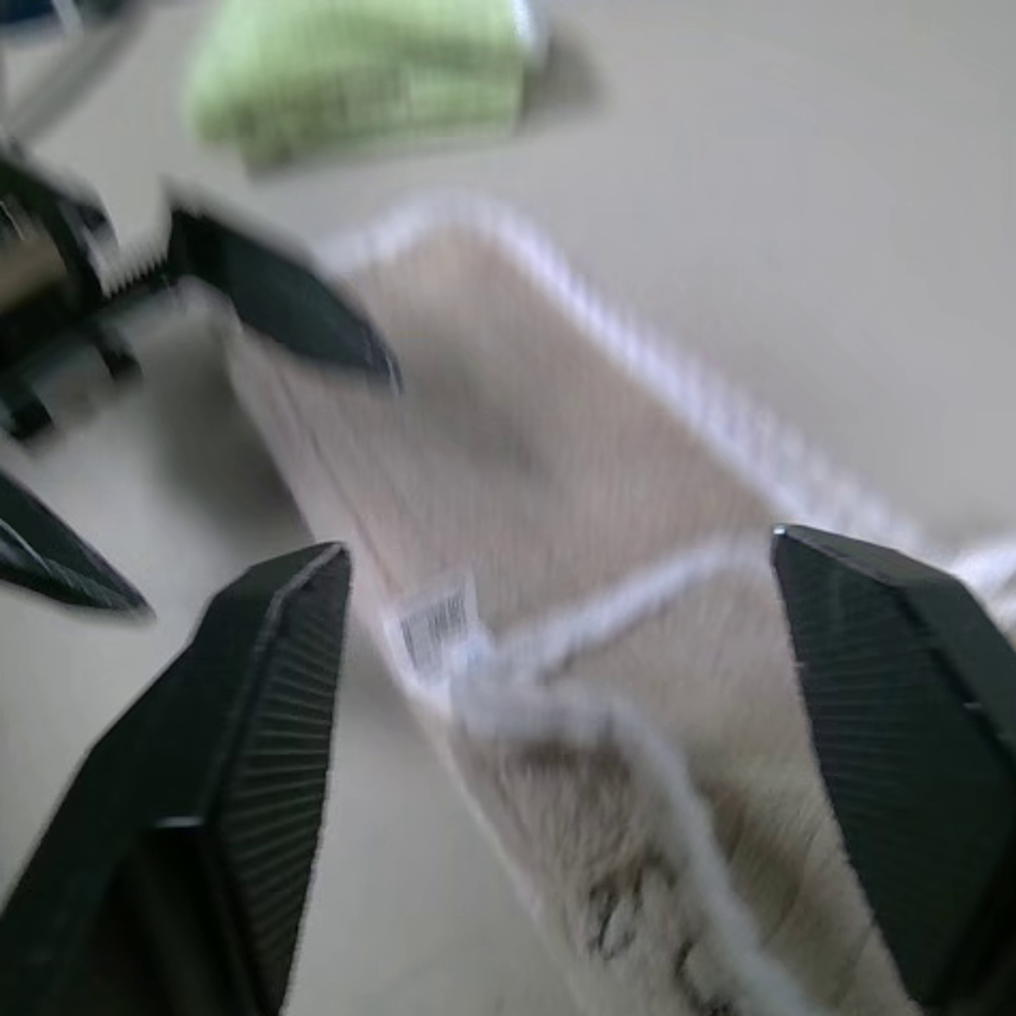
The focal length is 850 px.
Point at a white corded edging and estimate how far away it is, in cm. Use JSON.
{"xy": [792, 466], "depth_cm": 21.3}
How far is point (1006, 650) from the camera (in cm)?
7.0
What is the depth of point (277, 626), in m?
0.075
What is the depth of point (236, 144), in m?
0.363
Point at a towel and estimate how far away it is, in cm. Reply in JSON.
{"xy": [292, 76], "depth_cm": 34.9}
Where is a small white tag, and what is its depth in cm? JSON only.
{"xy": [436, 631], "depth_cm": 19.7}
